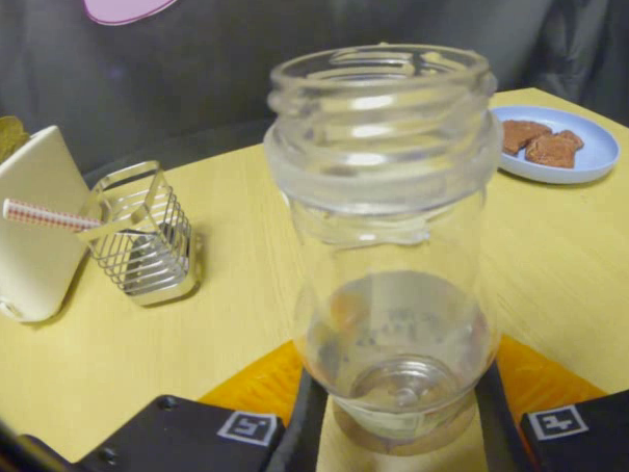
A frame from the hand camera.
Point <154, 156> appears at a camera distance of 0.640 m.
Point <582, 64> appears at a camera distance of 0.516 m.
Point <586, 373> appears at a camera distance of 0.144 m.
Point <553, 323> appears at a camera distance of 0.180 m.
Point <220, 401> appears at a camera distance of 0.099 m.
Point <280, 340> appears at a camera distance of 0.225 m.
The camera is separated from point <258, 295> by 0.259 m.
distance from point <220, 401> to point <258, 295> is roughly 0.160 m
